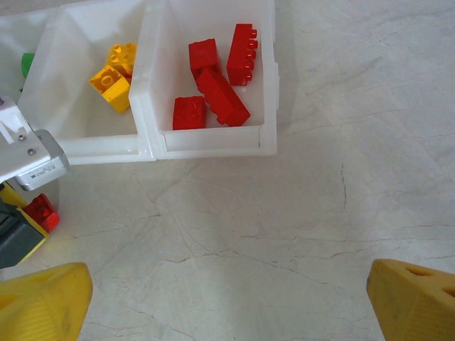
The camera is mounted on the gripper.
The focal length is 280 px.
If the yellow lego located at (109, 83) stays put and the red lego located at (242, 55) is nudged sideways toward it, is the red lego located at (242, 55) nudged right or left?
Left.
Suppose the camera faces due south. Is the yellow lego located at (109, 83) on the west or east side of the red lego located at (242, 55)?
East.
